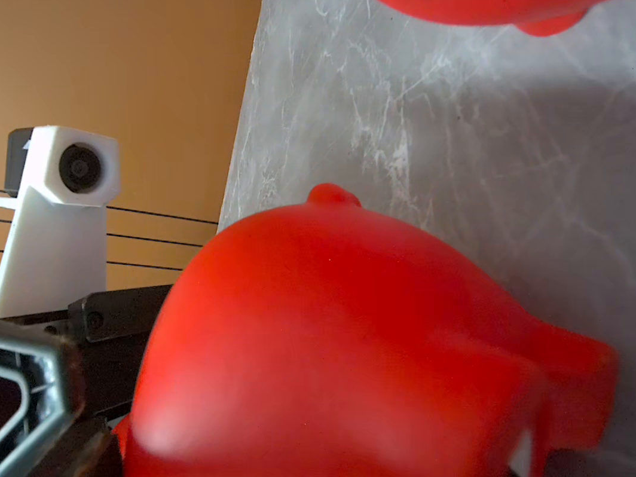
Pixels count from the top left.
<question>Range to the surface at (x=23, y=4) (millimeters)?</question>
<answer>Looks like 398 millimeters.</answer>
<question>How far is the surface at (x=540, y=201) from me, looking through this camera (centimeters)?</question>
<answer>Approximately 12.1 centimeters.</answer>
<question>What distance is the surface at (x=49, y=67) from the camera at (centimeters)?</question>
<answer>Close to 42.5 centimeters.</answer>
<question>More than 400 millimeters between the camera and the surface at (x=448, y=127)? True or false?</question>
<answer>false</answer>
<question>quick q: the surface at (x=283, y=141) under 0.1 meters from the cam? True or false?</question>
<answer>false</answer>
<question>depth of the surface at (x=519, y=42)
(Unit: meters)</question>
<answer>The depth is 0.133 meters.</answer>
